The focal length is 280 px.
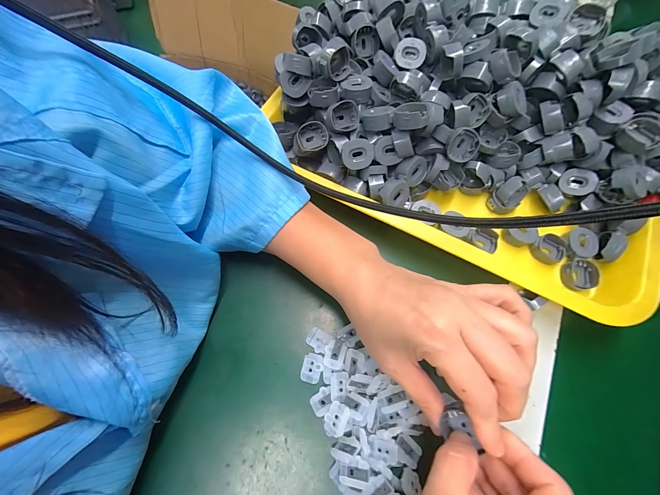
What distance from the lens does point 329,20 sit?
0.958ft

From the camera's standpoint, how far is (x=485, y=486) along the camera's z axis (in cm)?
16.9

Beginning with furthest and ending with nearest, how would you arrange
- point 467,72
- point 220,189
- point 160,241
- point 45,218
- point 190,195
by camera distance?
point 467,72
point 220,189
point 190,195
point 160,241
point 45,218

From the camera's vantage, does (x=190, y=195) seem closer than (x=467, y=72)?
Yes

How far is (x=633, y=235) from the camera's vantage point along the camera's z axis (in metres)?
0.249

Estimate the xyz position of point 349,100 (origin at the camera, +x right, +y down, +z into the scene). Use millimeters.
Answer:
(17, -131, 251)

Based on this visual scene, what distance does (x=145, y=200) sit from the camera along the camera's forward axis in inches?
5.95

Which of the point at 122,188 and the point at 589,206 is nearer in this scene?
the point at 122,188

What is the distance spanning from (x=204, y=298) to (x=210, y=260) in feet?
0.127

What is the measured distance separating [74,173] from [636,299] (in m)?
0.375

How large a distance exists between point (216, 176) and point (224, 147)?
0.086ft

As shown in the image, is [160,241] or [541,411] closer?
[160,241]

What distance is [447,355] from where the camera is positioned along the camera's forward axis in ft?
0.488

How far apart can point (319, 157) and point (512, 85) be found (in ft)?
0.594

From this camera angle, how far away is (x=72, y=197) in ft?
0.417

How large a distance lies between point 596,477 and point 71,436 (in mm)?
370

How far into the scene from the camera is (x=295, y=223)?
8.52 inches

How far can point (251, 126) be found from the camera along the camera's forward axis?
0.231 meters

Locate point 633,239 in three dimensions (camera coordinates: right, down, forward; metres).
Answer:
(0.266, -0.007, 0.248)

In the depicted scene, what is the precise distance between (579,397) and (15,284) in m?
0.409

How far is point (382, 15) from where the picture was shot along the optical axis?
0.859 feet

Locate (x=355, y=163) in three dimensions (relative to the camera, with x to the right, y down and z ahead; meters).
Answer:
(0.022, -0.073, 0.247)

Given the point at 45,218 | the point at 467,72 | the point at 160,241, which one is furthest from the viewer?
the point at 467,72
